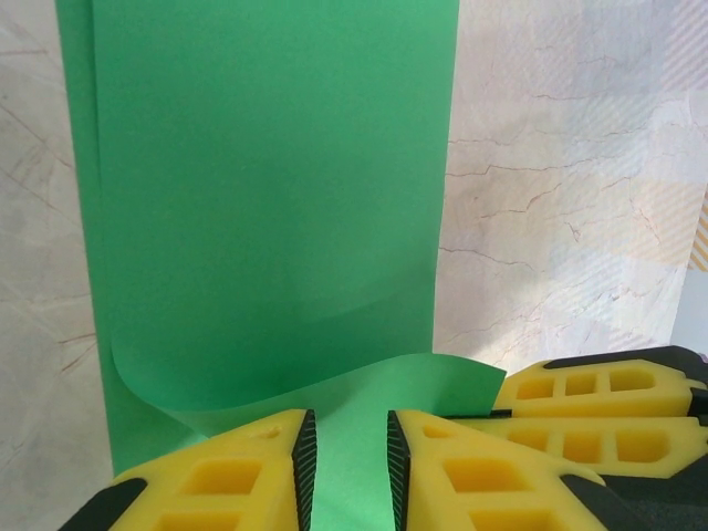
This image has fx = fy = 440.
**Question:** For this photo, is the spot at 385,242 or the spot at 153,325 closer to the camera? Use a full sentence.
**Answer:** Of the spot at 385,242 and the spot at 153,325, the lower depth value goes to the spot at 153,325.

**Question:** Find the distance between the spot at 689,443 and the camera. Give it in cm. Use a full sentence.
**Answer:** Relative to the camera, the spot at 689,443 sits at a depth of 8.6 centimetres.

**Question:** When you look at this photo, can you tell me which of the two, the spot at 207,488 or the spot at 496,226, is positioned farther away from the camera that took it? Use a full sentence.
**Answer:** When the spot at 207,488 and the spot at 496,226 are compared by camera distance, the farther is the spot at 496,226.

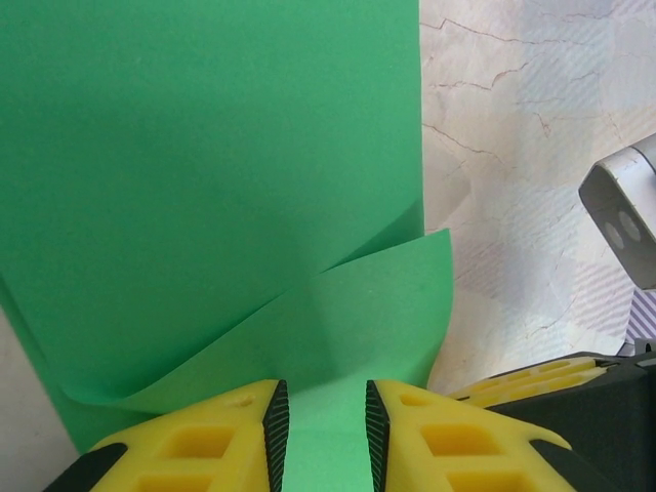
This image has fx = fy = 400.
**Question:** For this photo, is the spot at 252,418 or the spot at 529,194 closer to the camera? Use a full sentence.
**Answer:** Of the spot at 252,418 and the spot at 529,194, the lower depth value goes to the spot at 252,418.

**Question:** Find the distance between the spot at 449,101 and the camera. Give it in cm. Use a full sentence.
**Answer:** Relative to the camera, the spot at 449,101 sits at a depth of 12.1 centimetres.

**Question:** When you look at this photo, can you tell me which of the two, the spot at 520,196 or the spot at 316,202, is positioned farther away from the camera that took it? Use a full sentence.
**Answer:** When the spot at 520,196 and the spot at 316,202 are compared by camera distance, the farther is the spot at 520,196.

